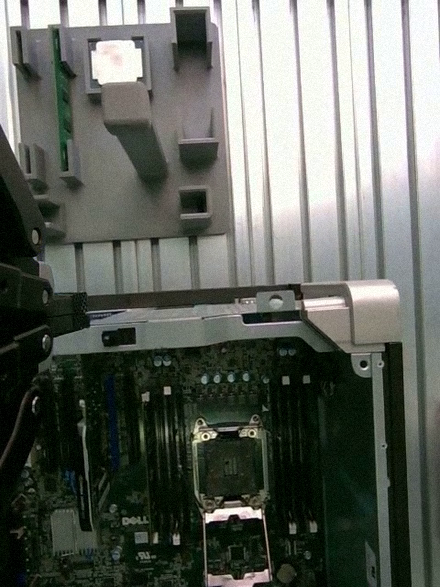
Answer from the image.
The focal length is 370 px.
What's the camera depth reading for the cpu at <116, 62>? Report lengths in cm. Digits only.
35.4
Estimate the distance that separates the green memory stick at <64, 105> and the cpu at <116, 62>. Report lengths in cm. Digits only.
6.6
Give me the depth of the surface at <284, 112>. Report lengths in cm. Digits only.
38.2
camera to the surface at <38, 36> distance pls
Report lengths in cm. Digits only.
36.5
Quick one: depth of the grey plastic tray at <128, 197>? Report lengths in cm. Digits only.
37.3
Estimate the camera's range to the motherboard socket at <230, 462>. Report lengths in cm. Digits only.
36.5
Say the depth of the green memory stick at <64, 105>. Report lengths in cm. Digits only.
35.3
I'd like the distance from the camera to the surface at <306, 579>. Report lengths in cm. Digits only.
37.1
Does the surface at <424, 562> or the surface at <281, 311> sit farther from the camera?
surface at <424, 562>
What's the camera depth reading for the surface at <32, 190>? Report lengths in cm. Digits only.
36.4
